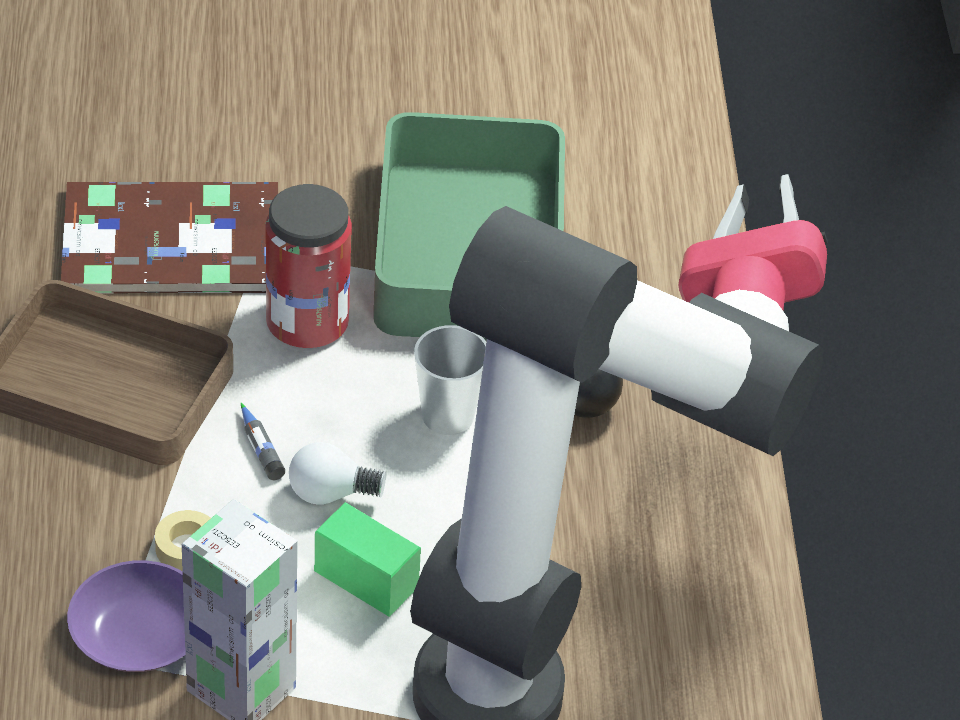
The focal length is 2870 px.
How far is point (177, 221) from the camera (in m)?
2.847
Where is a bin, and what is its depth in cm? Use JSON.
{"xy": [451, 202], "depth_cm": 290.1}
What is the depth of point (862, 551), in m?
3.851
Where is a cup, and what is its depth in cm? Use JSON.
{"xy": [449, 377], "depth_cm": 270.3}
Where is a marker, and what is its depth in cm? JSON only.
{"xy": [262, 445], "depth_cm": 264.5}
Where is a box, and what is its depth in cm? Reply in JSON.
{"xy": [240, 613], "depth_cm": 233.0}
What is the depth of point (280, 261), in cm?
267.5
